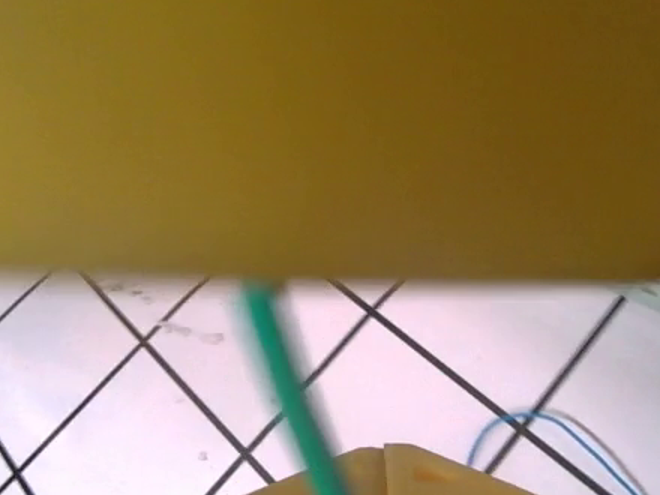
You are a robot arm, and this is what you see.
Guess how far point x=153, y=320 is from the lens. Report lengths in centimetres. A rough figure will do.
Approx. 37 cm.
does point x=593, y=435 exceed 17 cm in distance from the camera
Yep.
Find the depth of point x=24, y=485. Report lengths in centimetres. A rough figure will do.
Approx. 34 cm.
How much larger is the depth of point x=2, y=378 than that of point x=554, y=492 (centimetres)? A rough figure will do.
Approx. 12 cm.
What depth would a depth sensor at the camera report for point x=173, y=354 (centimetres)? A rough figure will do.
Approx. 35 cm.
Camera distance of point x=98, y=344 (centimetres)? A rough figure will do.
Approx. 37 cm.
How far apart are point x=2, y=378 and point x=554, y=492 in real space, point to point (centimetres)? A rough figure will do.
Approx. 33 cm.
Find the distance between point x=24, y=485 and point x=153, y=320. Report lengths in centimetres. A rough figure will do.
Approx. 11 cm.
